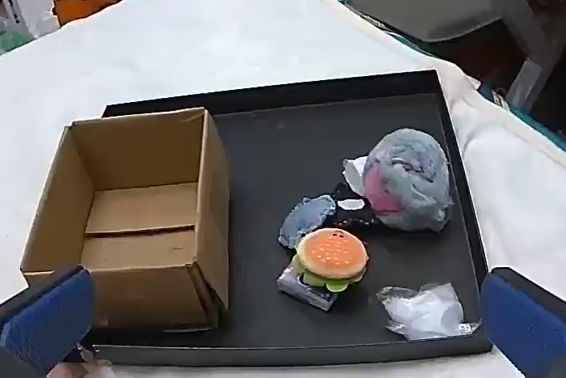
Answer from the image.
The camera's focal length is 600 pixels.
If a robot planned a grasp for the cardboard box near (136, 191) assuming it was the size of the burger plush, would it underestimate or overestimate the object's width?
underestimate
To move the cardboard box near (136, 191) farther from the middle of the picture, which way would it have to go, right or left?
left
